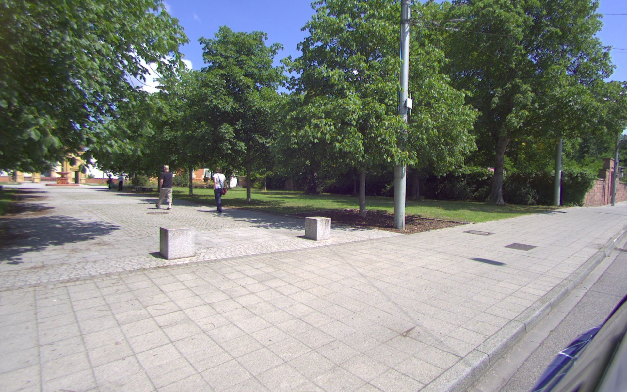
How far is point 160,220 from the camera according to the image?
399 inches

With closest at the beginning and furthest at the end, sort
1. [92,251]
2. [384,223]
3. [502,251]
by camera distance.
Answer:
[92,251], [502,251], [384,223]

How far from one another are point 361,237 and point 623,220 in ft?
44.3

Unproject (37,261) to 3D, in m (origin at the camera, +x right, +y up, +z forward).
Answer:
(-4.30, -1.06, 5.13)

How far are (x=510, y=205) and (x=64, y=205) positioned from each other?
2394 cm

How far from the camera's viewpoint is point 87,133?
589 centimetres

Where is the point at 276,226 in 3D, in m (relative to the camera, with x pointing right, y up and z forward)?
(-1.00, -0.98, 9.73)

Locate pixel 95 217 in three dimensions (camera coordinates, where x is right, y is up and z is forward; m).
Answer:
(-7.04, -0.79, 10.67)

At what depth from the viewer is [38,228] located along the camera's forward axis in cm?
825

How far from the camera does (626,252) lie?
7833 mm

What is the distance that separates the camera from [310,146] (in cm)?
1114

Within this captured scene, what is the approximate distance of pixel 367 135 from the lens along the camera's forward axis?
383 inches

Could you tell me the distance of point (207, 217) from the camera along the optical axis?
37.2 feet

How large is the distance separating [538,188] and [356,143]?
20538 mm

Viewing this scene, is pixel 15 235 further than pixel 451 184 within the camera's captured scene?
No

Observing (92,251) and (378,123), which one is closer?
(92,251)

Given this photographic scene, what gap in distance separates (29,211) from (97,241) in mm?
8075

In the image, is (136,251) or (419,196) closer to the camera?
(136,251)

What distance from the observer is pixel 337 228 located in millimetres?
9807

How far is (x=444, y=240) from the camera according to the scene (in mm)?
8180

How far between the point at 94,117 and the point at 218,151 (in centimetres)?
991

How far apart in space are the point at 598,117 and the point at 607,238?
8.41 metres

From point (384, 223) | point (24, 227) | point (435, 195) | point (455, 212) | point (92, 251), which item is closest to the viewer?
point (92, 251)
